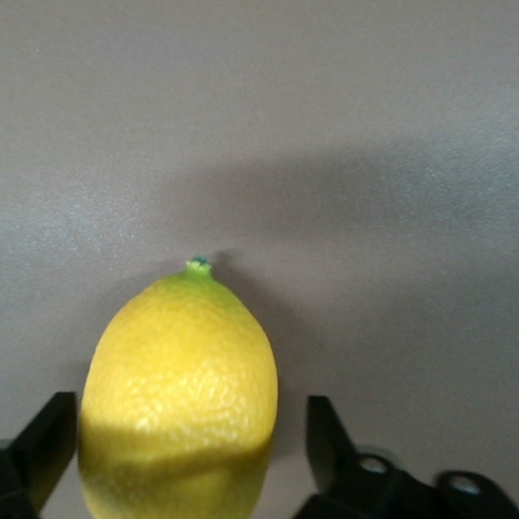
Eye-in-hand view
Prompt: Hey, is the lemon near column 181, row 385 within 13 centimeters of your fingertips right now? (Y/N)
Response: Y

